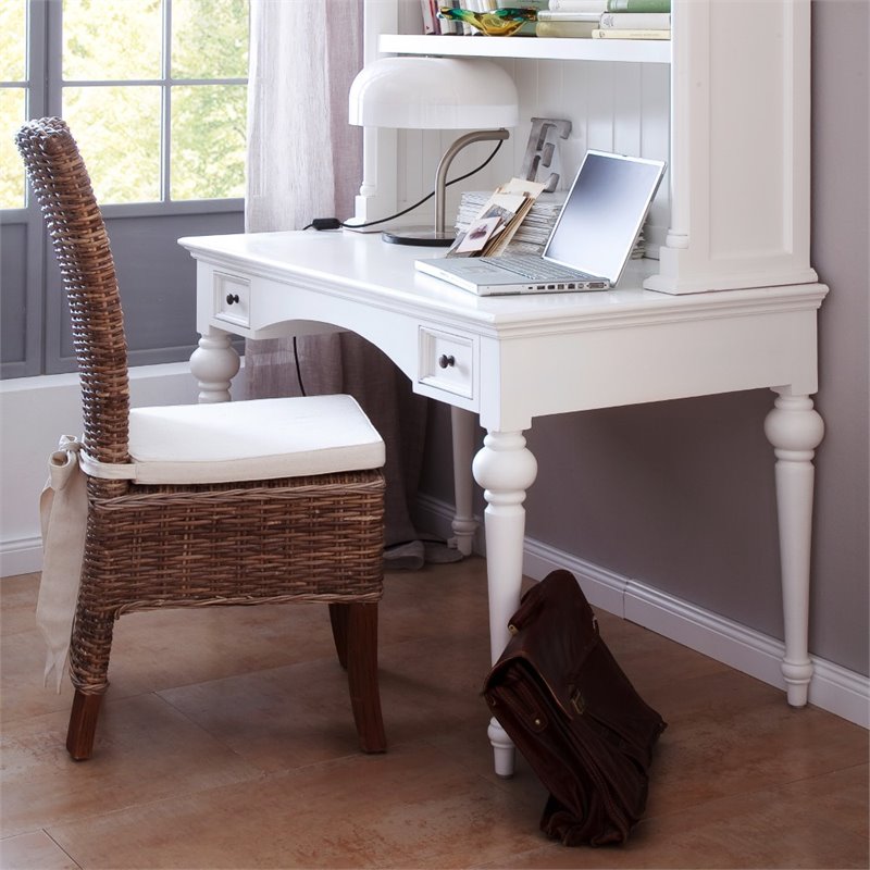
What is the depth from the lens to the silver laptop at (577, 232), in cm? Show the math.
Opposite edges: (465, 291), (664, 162)
Physical size across the view ≈ 37.8 cm
Size in pixels = √((664 - 465)² + (291 - 162)²) = 237 px
Focal length ≈ 1460 px
Depth = focal length × physical size / size in pixels = 1460 × 37.8 / 237 = 232.9 cm
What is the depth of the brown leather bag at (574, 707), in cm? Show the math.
Opposite edges: (526, 591), (629, 835)
Physical size across the view ≈ 37.1 cm
Size in pixels = √((629 - 526)² + (835 - 591)²) = 265 px
Depth = focal length × physical size / size in pixels = 1460 × 37.1 / 265 = 204.4 cm
